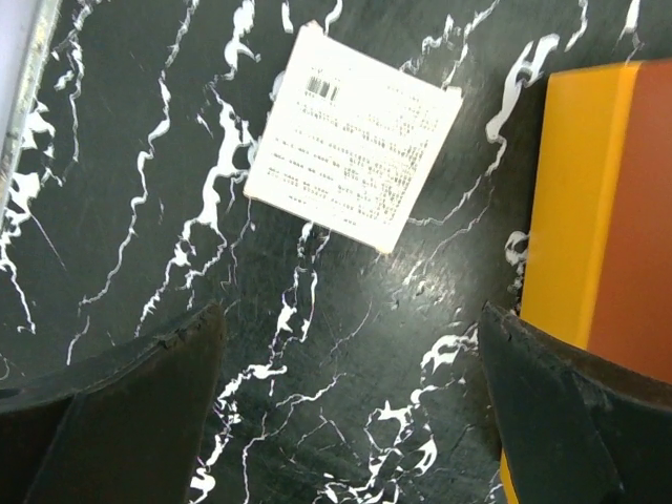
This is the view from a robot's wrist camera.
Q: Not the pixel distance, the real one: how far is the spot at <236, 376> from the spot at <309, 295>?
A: around 2.8 inches
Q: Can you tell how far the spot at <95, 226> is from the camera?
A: around 9.8 inches
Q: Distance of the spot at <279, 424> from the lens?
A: around 11.1 inches
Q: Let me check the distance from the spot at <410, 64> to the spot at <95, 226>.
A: around 7.2 inches
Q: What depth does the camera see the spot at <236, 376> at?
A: around 10.7 inches
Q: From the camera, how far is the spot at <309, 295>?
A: around 9.9 inches
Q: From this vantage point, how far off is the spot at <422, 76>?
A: around 8.3 inches
